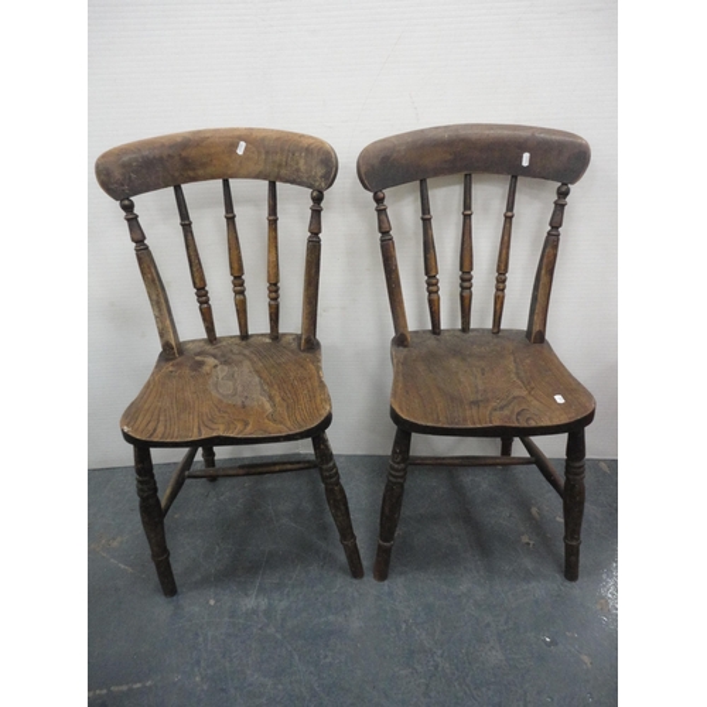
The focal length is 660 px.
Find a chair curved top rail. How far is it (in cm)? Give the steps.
Location: (215, 159)
Opposite edges: (96, 167), (334, 153)
Span in the image = √((334 - 96)² + (167 - 153)²) = 238 px
Physical span ≈ 43.3 cm
Depth = focal length × physical span / span in the image = 660 × 43.3 / 238 = 120.1 cm
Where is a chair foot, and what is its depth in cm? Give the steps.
Location: (392, 502)
Opposite edges: (379, 580), (403, 430)
Span in the image = √((403 - 379)² + (580 - 430)²) = 152 px
Physical span ≈ 27.6 cm
Depth = focal length × physical span / span in the image = 660 × 27.6 / 152 = 119.8 cm
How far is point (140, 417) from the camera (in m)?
1.11
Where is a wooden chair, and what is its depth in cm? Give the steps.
Location: (215, 362)
Opposite edges: (173, 591), (219, 133)
Span in the image = √((219 - 173)² + (591 - 133)²) = 460 px
Physical span ≈ 83.6 cm
Depth = focal length × physical span / span in the image = 660 × 83.6 / 460 = 119.9 cm
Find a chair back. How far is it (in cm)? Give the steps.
Location: (224, 168)
Opposite edges: (130, 143), (317, 290)
Span in the image = √((317 - 130)² + (290 - 143)²) = 238 px
Physical span ≈ 43.4 cm
Depth = focal length × physical span / span in the image = 660 × 43.4 / 238 = 120.4 cm
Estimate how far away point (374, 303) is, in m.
1.43
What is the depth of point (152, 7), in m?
1.20
